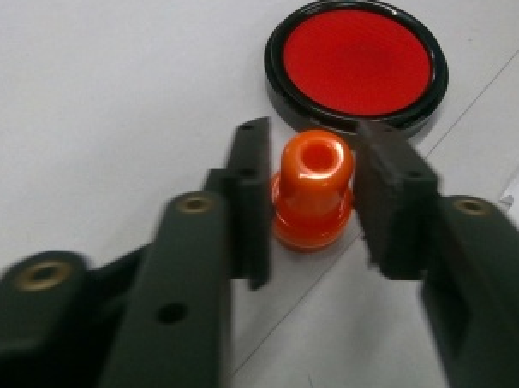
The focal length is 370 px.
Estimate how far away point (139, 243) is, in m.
0.114
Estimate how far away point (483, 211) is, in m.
0.069
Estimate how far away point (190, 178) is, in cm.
12.5
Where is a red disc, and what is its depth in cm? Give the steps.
Position in the image: (357, 62)
Endpoints: (285, 63), (429, 63)
Apparent size = 429 - 285 = 144 px
Actual size: about 5.3 cm
Distance from the camera = focal length * actual size / apparent size = 370 * 5.3 / 144 = 13.6 cm
